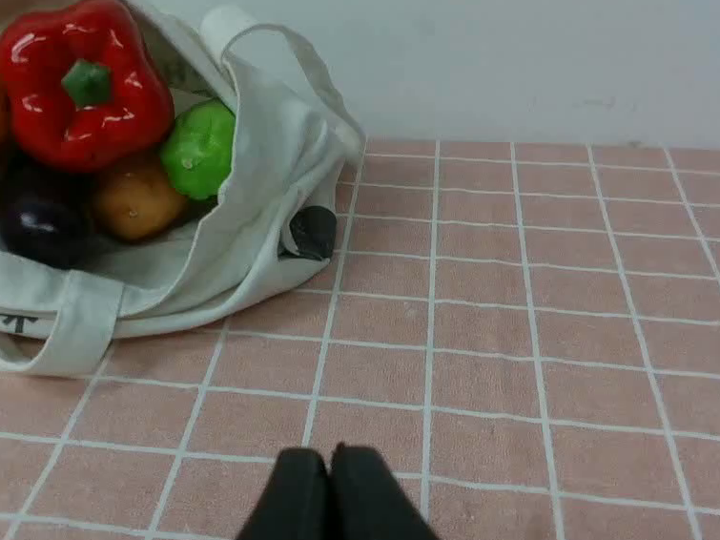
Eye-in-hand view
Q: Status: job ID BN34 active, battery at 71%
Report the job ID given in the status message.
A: BN34
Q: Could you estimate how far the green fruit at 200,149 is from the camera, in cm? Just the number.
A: 42
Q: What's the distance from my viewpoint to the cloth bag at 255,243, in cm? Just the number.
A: 41
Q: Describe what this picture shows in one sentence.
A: A pale cloth bag holding vegetable-like items sits on a pinkish-brown tiled surface against a plain light wall, with the dark tips of a gripper at the bottom edge.
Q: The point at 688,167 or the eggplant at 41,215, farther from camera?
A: point at 688,167
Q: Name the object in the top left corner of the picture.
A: A red bell pepper
